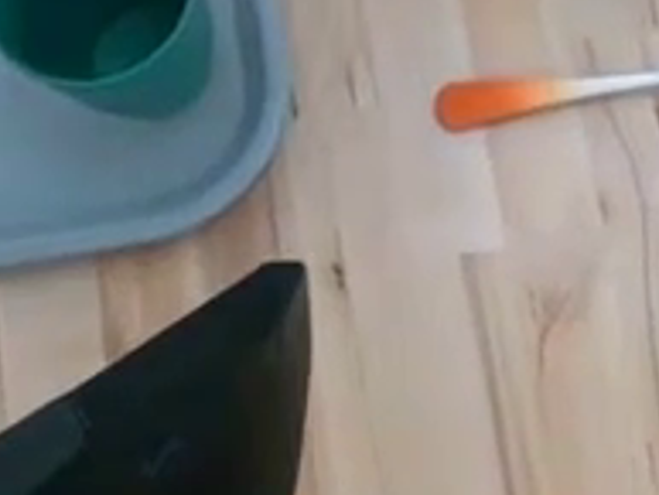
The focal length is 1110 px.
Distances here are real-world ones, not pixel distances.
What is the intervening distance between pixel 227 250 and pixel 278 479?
0.394 meters

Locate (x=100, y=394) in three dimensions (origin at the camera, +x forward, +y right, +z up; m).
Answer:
(0.081, -0.016, -0.010)

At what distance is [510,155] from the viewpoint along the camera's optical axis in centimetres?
48.6

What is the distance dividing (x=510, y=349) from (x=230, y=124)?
15.6 cm

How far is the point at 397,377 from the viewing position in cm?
47.8

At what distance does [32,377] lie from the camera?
1.599ft

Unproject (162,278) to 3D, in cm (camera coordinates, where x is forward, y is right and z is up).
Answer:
(48.9, -7.0, -1.2)

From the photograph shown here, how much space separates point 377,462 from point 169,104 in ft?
0.568

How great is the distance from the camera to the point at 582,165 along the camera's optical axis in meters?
0.483

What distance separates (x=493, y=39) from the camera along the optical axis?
49.2 centimetres

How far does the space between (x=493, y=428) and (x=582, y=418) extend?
0.124ft

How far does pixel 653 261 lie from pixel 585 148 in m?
0.058

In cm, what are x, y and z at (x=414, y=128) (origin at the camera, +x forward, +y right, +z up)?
(49.0, 3.9, 5.4)

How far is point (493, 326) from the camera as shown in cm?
47.7

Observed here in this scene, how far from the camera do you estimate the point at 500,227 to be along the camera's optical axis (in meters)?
0.482

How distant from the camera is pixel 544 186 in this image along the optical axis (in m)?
0.483

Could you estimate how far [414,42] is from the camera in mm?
494
